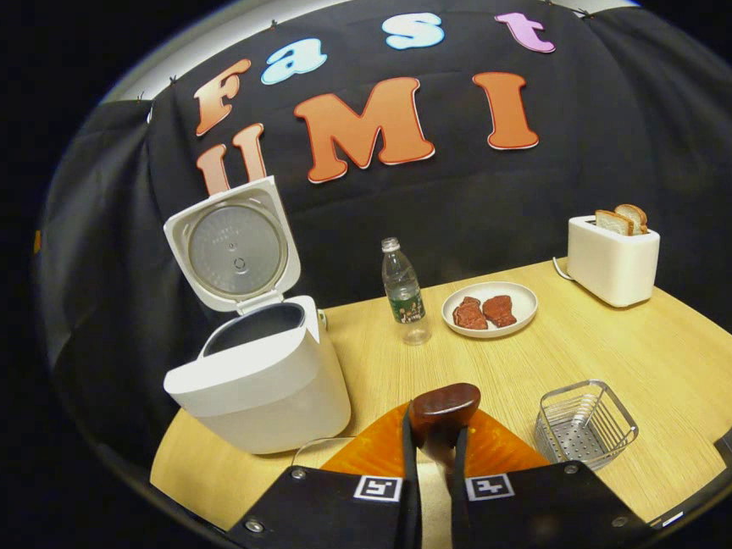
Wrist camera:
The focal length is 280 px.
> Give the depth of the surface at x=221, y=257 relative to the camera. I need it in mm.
471mm.
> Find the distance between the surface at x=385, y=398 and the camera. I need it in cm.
38.1cm.
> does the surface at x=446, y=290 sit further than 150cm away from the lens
No.
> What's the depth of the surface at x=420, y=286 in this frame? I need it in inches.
32.2in.
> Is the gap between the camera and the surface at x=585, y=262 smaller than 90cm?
Yes.
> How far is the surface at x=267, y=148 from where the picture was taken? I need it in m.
0.726m.
